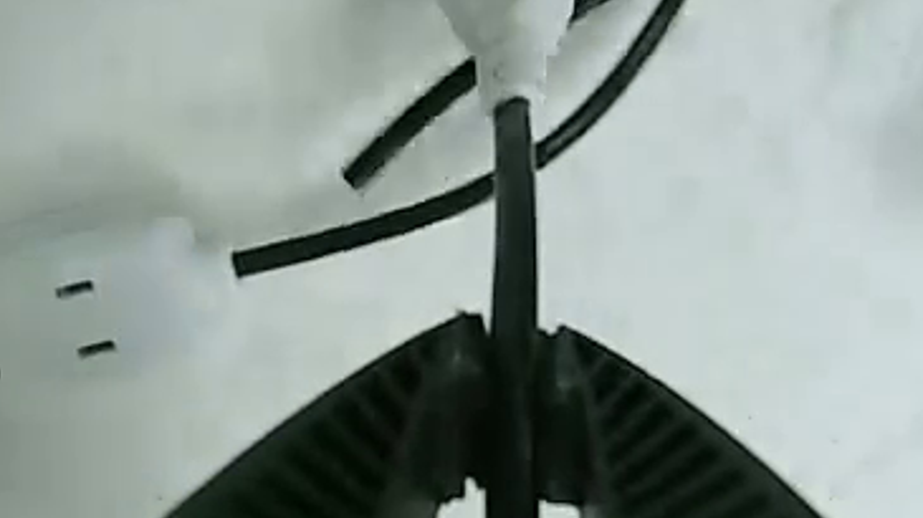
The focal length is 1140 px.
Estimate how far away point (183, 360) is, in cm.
23.1
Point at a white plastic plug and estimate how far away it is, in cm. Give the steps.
Pixel: (67, 299)
Edges: (52, 217), (87, 377)
Span in pixels = sqrt((87 - 52)**2 + (377 - 217)**2) = 164 px
Actual span ~ 3.3 cm
Distance = focal length * actual span / span in pixels = 1140 * 3.3 / 164 = 22.9 cm
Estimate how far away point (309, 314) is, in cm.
22.9
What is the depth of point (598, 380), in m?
0.12
